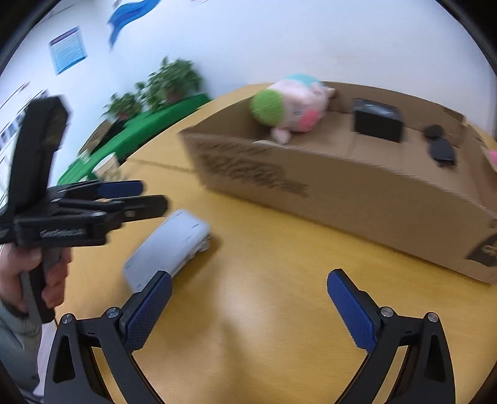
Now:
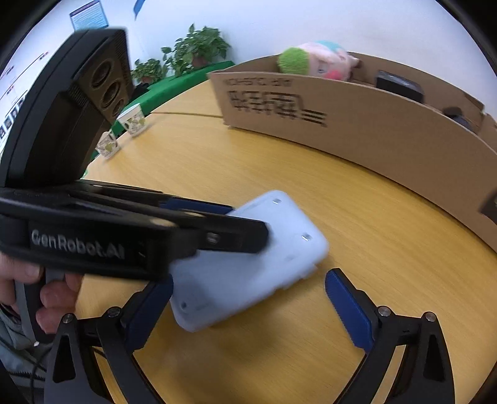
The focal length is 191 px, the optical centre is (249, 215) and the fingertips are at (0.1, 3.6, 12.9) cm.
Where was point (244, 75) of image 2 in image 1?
[216, 141]
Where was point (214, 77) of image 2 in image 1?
[186, 139]
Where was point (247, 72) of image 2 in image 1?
[219, 136]
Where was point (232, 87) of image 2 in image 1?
[205, 152]
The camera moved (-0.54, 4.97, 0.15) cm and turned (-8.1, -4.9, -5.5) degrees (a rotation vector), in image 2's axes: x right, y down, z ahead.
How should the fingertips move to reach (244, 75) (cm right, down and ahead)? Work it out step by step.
Match in image 1: (216, 141)
Lens distortion: too large to triangulate
Depth ≈ 16.4 cm
Right of the camera ≈ -0.5 cm
Down from the camera ≈ -14.9 cm
From the fingertips = (right, down, depth) - fingertips = (-0.5, -14.9, 16.4) - (0.1, 3.6, 12.9) = (-0.6, -18.5, 3.5) cm
Would the fingertips close on that exact spot? no
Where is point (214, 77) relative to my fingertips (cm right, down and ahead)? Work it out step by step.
Match in image 1: (186, 139)
Lens distortion: too large to triangulate
Depth ≈ 19.2 cm
Right of the camera ≈ -4.3 cm
Down from the camera ≈ -17.5 cm
From the fingertips = (right, down, depth) - fingertips = (-4.3, -17.5, 19.2) - (0.1, 3.6, 12.9) = (-4.4, -21.1, 6.3) cm
Would the fingertips close on that exact spot? no
